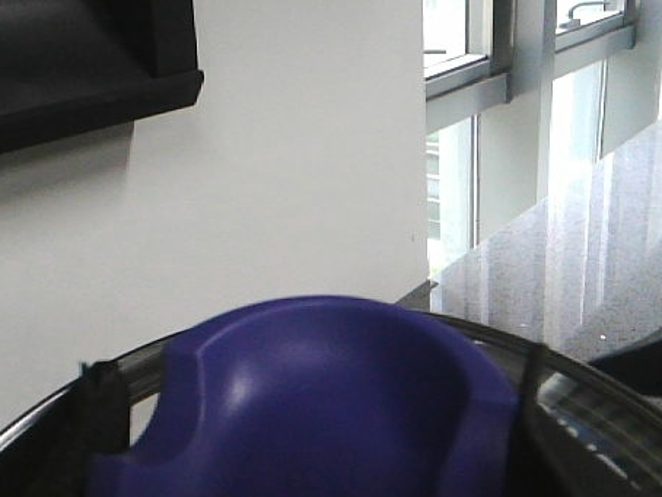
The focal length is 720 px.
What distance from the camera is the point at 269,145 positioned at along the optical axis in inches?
24.01

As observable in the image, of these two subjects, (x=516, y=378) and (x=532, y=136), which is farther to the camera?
(x=532, y=136)

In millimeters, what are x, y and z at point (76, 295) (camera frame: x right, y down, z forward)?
(-177, 32, 497)

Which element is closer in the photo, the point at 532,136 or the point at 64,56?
the point at 64,56

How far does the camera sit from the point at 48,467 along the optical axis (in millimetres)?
80

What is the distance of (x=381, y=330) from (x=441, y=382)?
0.047 ft

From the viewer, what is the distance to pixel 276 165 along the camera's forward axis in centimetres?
62.2

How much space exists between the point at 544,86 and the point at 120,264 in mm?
1249

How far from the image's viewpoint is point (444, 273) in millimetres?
914

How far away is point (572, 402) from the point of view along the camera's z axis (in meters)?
0.171

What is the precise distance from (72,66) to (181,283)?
0.709ft

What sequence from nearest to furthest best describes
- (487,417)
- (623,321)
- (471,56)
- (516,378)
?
(487,417) < (516,378) < (623,321) < (471,56)

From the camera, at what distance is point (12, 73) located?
37.7 centimetres

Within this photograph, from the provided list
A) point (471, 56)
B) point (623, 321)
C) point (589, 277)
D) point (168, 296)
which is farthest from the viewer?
point (471, 56)

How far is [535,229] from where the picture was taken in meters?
1.022

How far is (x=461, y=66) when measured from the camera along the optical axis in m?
1.453

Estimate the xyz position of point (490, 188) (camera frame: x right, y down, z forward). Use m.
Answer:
(0.373, -0.141, 1.697)

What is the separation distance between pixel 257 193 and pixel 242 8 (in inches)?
6.03

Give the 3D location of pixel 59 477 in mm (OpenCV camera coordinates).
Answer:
(-31, 26, 82)

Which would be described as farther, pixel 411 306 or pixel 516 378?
pixel 411 306

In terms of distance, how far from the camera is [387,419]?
110 mm
